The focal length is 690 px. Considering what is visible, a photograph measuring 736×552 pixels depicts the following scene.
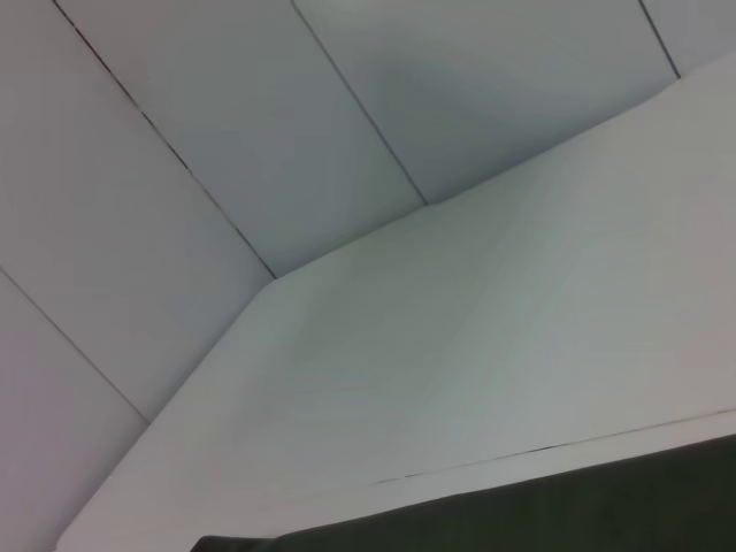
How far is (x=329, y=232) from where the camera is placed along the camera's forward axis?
1214 mm

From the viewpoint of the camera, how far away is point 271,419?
30.99 inches

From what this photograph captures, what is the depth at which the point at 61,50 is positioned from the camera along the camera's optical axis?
111.5cm

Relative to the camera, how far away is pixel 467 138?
1015mm

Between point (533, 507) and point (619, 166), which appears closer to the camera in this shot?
point (533, 507)

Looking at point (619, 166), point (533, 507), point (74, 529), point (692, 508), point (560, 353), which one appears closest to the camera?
point (692, 508)

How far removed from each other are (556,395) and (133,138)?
3.010 feet

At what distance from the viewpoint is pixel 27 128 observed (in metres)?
1.05

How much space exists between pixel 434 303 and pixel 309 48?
473 mm

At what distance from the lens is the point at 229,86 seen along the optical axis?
1.11 meters

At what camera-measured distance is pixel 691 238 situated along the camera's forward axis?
1.861 ft

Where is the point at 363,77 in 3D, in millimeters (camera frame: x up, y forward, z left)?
(296, 1022, 15)

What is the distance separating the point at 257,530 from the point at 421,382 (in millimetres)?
193

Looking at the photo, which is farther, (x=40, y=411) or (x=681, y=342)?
(x=40, y=411)

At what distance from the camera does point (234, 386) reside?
0.96 metres

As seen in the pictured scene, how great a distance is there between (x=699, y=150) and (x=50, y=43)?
37.66 inches

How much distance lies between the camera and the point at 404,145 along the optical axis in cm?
106.0

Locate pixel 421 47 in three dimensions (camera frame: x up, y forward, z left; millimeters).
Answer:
(320, 964, -65)

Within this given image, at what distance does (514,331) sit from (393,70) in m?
0.53

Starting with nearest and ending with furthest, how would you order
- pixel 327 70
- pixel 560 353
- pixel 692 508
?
pixel 692 508 → pixel 560 353 → pixel 327 70

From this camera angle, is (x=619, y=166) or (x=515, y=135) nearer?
(x=619, y=166)

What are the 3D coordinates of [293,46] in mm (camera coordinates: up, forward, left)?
(345, 1035, 119)

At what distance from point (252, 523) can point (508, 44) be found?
66.6 centimetres
